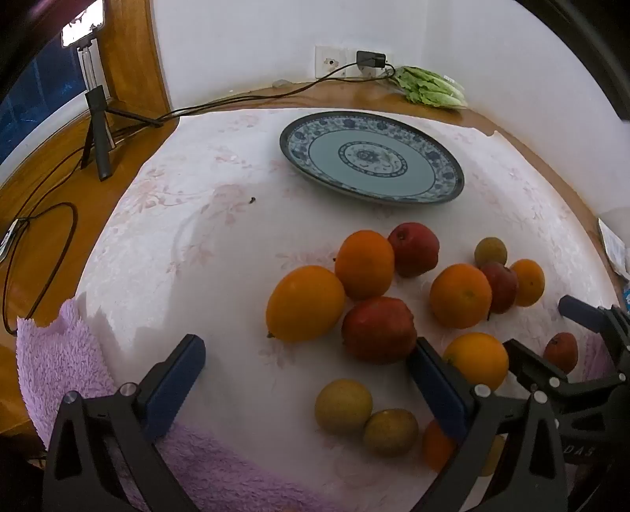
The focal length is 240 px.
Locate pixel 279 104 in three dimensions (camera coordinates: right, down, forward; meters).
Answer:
(-0.042, -0.273, 0.330)

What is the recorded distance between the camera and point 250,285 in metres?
0.133

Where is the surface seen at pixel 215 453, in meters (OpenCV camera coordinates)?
(-0.041, 0.085, 0.081)

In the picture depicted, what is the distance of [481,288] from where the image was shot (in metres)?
0.100

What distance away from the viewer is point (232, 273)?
13.7cm

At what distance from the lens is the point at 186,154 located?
8.72 inches

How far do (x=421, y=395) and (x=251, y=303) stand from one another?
0.332 feet

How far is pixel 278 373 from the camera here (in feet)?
0.348

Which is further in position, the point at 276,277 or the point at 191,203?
the point at 191,203

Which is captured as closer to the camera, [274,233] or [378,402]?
[378,402]

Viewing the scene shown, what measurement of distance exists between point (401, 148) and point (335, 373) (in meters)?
0.233

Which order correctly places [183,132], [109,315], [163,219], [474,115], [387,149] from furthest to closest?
[474,115], [183,132], [387,149], [163,219], [109,315]

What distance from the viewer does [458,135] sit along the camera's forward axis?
285 mm

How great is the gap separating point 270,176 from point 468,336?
182 millimetres

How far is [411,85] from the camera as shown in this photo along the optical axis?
377 mm

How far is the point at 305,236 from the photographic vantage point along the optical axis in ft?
0.501

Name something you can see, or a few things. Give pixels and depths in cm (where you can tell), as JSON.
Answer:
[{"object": "light", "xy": [97, 129]}, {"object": "blue-patterned plate", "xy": [394, 173], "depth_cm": 19.4}, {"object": "red apple", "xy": [377, 329], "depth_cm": 9.4}, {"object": "purple towel", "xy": [59, 362]}]

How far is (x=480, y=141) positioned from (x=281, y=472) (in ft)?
1.571
